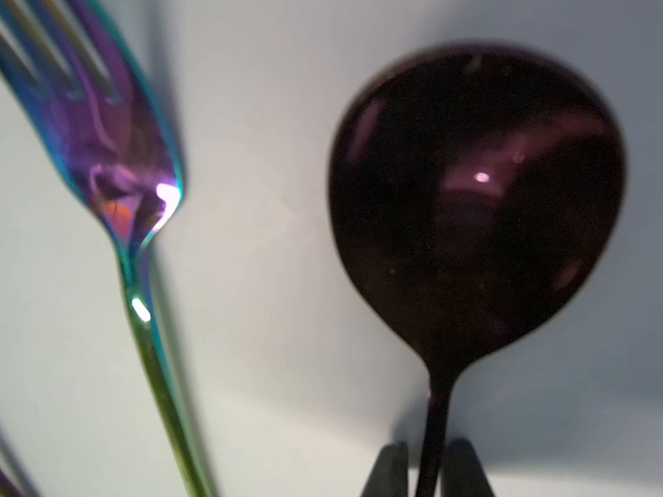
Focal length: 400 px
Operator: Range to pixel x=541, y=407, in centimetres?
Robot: 8.0 centimetres
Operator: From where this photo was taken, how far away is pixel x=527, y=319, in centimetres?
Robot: 6.7 centimetres
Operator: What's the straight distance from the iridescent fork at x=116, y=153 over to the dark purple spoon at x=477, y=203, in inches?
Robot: 2.4 inches
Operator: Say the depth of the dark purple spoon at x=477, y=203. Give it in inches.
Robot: 2.4 inches
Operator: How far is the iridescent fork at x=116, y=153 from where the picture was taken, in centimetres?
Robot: 7.7 centimetres
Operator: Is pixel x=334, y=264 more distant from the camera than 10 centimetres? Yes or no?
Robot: no
